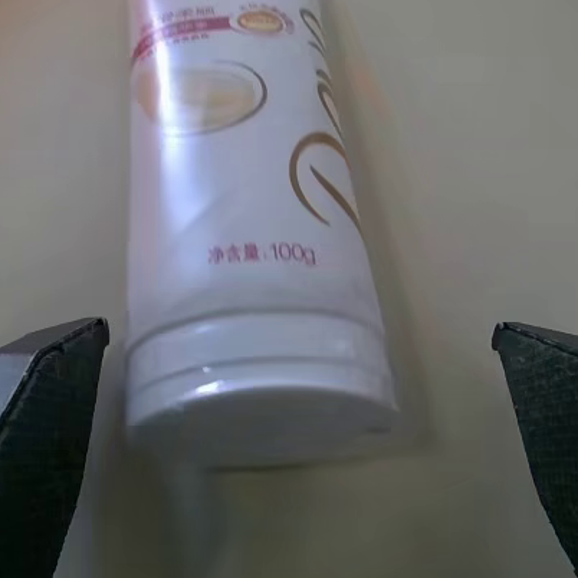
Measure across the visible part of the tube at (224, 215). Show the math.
Real size ≈ 4.2 cm
Endpoints: (130, 215), (358, 215)
Apparent size = 358 − 130 = 228 px
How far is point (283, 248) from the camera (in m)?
0.092
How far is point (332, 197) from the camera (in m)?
0.102
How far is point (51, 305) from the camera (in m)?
0.115
